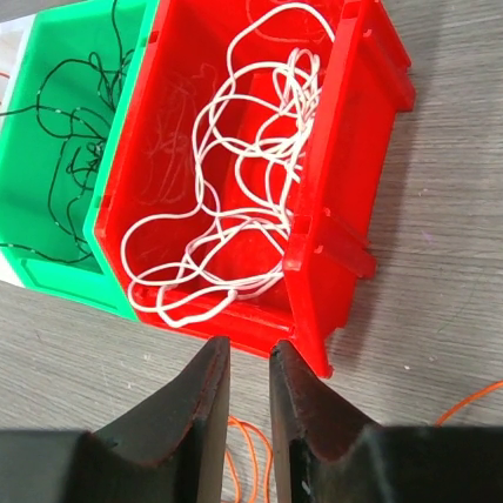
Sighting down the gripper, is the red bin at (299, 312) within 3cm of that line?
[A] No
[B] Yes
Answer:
A
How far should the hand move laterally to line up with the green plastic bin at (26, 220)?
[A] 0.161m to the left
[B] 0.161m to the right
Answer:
A
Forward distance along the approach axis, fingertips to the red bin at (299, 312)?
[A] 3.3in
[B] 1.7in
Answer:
B
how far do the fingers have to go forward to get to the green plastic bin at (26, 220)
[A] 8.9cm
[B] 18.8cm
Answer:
B
